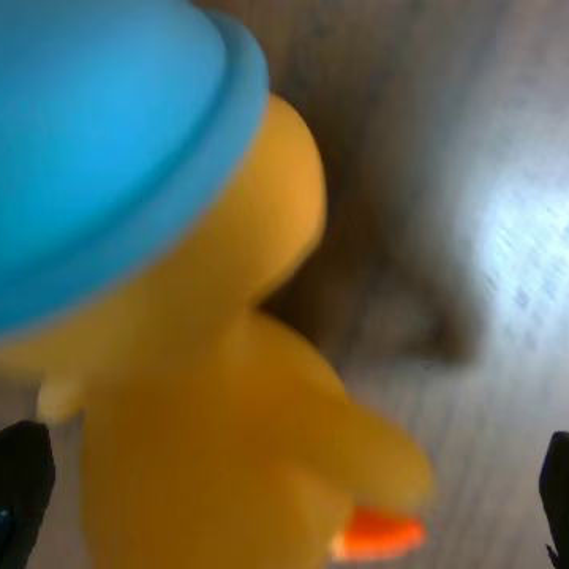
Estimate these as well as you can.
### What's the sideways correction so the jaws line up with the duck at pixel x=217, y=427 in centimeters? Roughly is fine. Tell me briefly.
Taken left-right from the claw, the duck at pixel x=217, y=427 is located 1 cm left.

